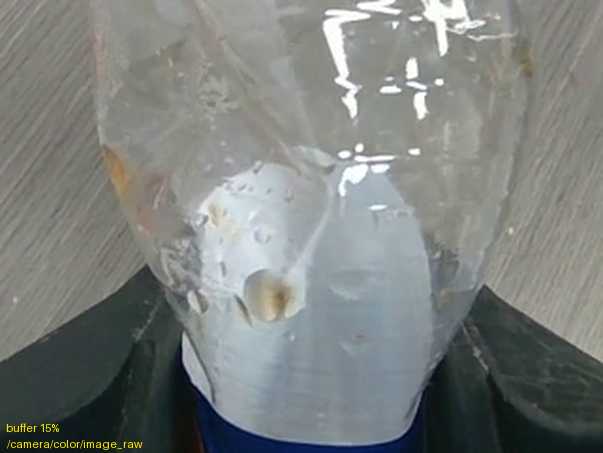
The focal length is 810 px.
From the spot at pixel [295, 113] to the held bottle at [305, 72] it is 4mm.
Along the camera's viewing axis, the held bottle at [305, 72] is 78mm out.
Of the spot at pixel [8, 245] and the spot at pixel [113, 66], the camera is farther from the spot at pixel [8, 245].
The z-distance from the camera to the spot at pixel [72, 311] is 295mm.
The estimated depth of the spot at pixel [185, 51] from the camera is 82mm.
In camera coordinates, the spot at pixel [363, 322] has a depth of 83mm.
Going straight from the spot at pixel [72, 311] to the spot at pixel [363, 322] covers 230mm.
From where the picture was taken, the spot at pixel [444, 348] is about 90mm away.
